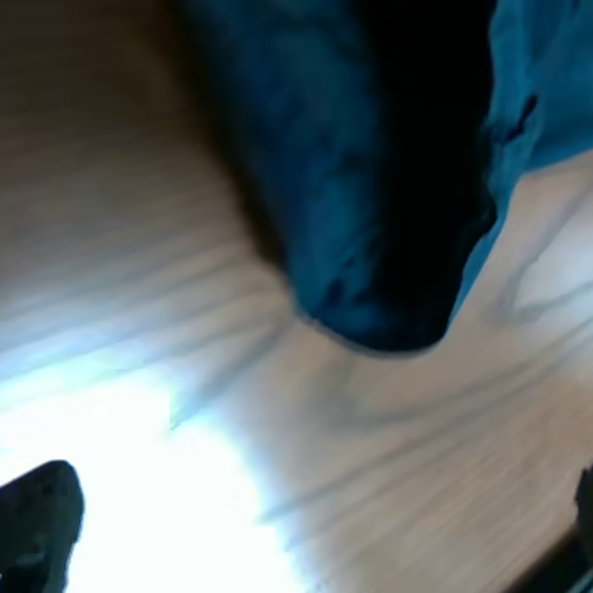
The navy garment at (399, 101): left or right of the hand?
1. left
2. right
2
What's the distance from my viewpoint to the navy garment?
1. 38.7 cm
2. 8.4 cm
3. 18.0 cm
3
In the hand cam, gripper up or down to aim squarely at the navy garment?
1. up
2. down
1
